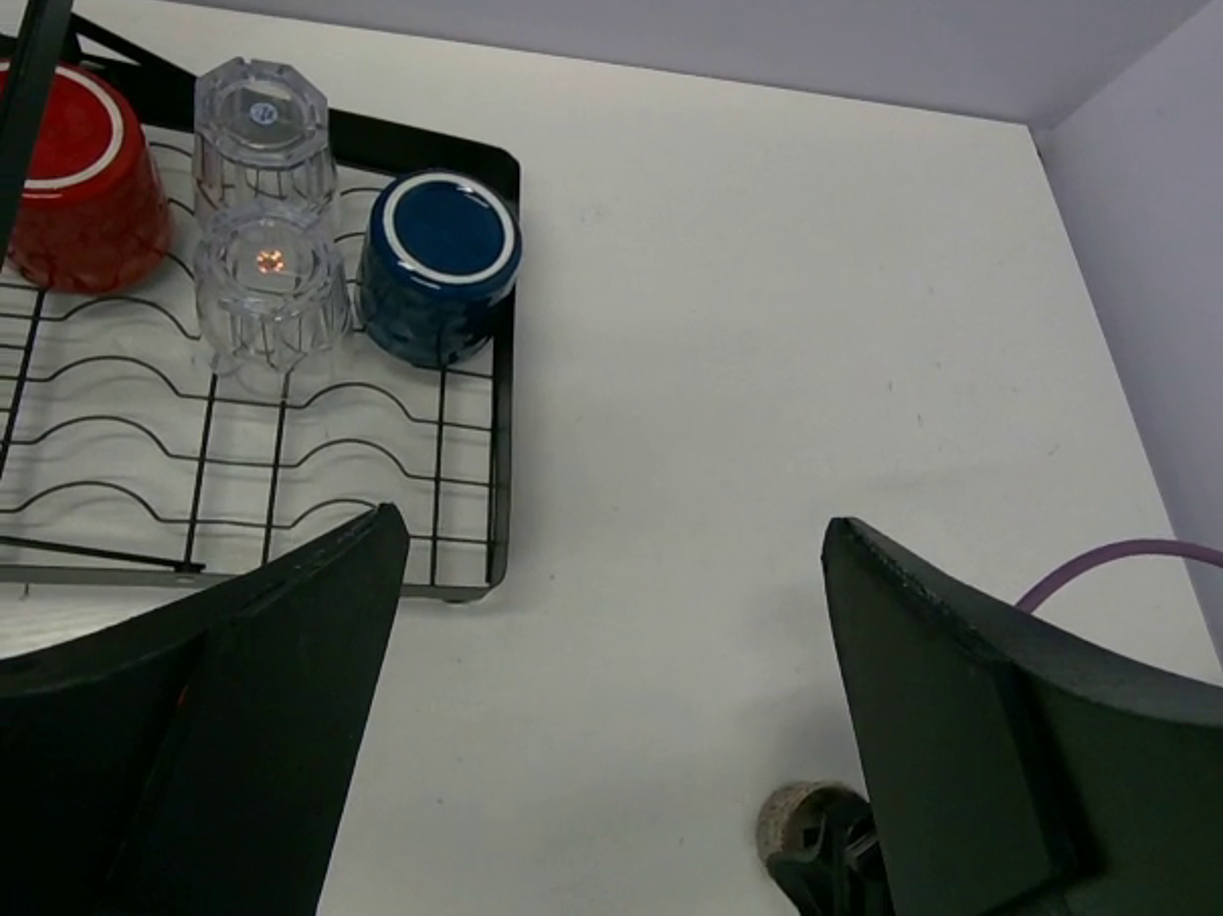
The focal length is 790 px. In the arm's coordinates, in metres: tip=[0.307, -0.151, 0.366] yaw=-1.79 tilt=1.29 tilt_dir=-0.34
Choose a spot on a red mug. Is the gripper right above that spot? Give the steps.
Red mug: pixel (91, 227)
Going straight down, the gripper lands at: (399, 677)
Error right in the picture ≈ -0.181 m
Error up in the picture ≈ 0.198 m
Picture right, in the arm's axes = (cos(yaw), sin(yaw)) = (cos(-1.79), sin(-1.79)) = (-0.217, -0.976)
Picture up, in the arm's axes = (-sin(yaw), cos(yaw)) = (0.976, -0.217)
Move = error right × picture right + error up × picture up = -0.181 × (-0.217, -0.976) + 0.198 × (0.976, -0.217) = (0.233, 0.134) m
Goal = tip + move = (0.307, -0.151) + (0.233, 0.134) = (0.540, -0.017) m
Distance to move = √(0.233² + 0.134²) = 0.269 m
Lined up (within 0.02 m)? 0.269 ≥ 0.02, so no
